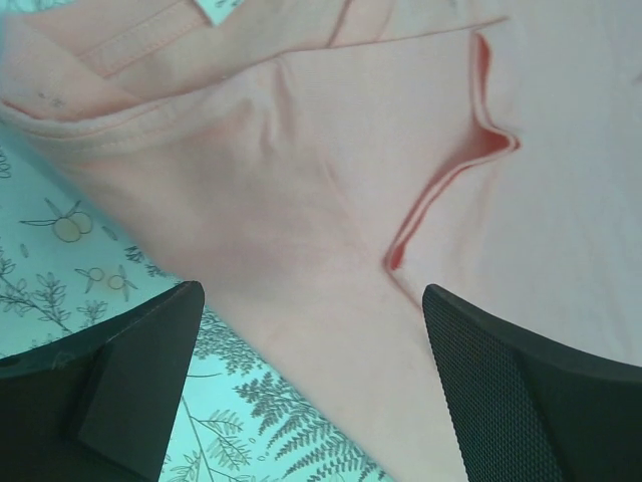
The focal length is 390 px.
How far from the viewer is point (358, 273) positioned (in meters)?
0.23

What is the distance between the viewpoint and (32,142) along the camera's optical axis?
14.7 cm

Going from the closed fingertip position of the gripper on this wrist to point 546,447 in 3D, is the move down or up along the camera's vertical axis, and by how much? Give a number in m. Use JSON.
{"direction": "down", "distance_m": 0.019}

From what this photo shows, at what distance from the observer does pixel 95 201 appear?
0.16 meters

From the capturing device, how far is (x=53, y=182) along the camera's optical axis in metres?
0.16

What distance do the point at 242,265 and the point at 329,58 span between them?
0.11m

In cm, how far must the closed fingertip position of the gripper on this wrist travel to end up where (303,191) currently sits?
7.0

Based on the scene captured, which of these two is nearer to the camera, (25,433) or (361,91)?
(25,433)

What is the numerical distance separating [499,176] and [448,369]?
7.01 inches

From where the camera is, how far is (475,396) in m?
0.10

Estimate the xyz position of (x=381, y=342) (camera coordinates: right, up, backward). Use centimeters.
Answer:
(4.4, -6.3, -25.5)

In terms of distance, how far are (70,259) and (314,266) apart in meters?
0.12

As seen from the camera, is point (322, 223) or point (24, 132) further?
point (322, 223)

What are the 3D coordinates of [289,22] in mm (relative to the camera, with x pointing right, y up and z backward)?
(-11, 100, -176)

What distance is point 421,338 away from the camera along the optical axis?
0.883ft

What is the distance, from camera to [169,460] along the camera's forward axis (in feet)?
0.70

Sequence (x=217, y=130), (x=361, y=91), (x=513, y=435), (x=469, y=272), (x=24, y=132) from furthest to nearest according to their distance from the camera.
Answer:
(x=469, y=272) > (x=361, y=91) > (x=217, y=130) > (x=24, y=132) > (x=513, y=435)

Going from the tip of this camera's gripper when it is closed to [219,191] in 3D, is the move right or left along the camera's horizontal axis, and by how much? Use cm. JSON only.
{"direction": "left", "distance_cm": 4.3}

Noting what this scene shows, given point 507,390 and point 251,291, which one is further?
point 251,291

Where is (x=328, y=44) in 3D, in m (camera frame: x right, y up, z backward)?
(0.007, 0.095, -0.186)

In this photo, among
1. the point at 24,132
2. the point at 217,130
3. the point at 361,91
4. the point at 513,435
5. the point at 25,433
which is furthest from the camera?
the point at 361,91

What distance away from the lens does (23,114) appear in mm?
146

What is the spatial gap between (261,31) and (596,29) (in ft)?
0.75

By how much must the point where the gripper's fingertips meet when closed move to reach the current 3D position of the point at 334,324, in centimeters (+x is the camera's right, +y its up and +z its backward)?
(1.4, -3.0, -8.5)

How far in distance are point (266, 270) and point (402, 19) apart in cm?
14.6

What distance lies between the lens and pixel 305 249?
21.2 cm

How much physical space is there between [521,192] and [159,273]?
236 mm
